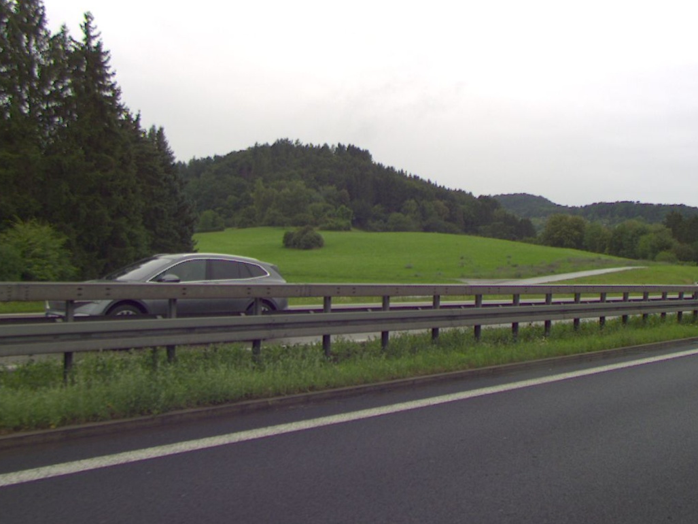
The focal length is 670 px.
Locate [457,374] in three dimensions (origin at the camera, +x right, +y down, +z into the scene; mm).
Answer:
(1657, 1663, 10370)

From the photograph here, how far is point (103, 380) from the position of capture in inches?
277

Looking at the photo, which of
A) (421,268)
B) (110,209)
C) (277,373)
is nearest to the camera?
(277,373)

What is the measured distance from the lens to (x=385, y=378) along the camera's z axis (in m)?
9.43

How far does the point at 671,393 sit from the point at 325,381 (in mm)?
4554

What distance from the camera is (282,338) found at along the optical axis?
1097cm

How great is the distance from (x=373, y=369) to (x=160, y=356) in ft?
9.55

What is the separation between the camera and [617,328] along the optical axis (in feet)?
54.5

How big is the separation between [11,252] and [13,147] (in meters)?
11.1

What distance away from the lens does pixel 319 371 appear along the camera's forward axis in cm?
888

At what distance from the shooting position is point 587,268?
251ft

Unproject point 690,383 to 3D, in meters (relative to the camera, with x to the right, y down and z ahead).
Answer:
(4.88, 1.67, 9.77)

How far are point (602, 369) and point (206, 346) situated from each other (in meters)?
6.48

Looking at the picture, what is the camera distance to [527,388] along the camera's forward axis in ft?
30.1

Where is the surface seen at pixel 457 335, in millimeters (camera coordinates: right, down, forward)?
(1981, 1299, 12448)

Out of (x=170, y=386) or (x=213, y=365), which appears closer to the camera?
(x=170, y=386)

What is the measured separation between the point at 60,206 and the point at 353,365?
39380 mm

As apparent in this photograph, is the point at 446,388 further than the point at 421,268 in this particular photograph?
No

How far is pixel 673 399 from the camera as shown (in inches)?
335

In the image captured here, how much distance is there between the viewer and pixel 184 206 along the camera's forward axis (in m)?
76.5

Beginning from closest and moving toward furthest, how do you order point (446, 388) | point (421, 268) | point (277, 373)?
point (277, 373), point (446, 388), point (421, 268)

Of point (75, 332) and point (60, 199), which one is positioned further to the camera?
point (60, 199)

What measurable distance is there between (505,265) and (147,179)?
4069 centimetres
